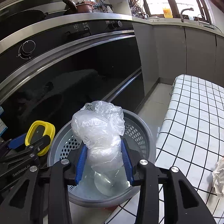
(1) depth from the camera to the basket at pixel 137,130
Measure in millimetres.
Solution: 269 mm
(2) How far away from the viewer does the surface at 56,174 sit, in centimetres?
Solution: 5.6 cm
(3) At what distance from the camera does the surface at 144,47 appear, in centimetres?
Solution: 73.4 cm
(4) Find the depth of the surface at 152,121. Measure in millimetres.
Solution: 831 mm
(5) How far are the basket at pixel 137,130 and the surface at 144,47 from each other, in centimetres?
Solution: 77.8 cm
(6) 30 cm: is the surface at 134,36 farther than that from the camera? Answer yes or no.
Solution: yes
